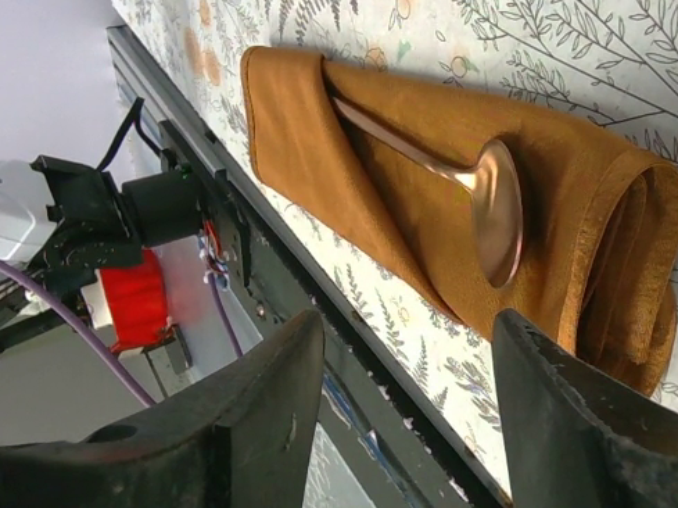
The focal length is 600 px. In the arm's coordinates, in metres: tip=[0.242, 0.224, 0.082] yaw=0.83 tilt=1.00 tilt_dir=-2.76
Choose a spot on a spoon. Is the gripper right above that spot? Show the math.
Spoon: pixel (488, 179)
Spot straight below the gripper: (551, 257)
Gap right in the picture ≈ -0.040 m
Gap up in the picture ≈ 0.008 m
Picture right, in the arm's axes = (cos(yaw), sin(yaw)) = (cos(0.83), sin(0.83)) = (0.675, 0.738)
Picture up, in the arm's axes = (-sin(yaw), cos(yaw)) = (-0.738, 0.675)
Move = gap right × picture right + gap up × picture up = -0.040 × (0.675, 0.738) + 0.008 × (-0.738, 0.675) = (-0.033, -0.024) m
New position = tip + move = (0.242, 0.224) + (-0.033, -0.024) = (0.209, 0.200) m
Distance to move = √((-0.033)² + (-0.024)²) = 0.041 m
Lined up (within 0.02 m)? 0.041 ≥ 0.02, so no
